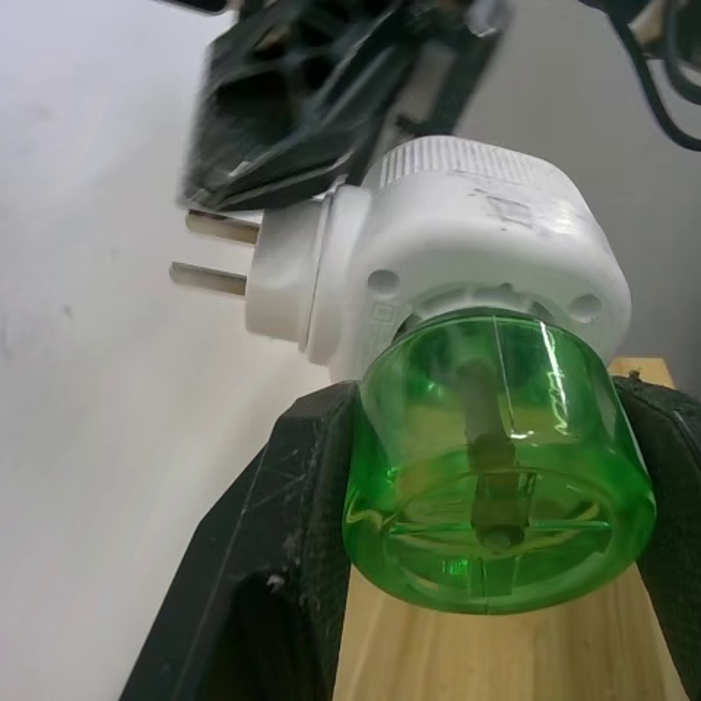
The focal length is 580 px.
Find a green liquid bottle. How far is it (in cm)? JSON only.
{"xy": [501, 488], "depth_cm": 7.1}
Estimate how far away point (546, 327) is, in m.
0.083
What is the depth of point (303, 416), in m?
0.080
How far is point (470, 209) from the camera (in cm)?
9.5
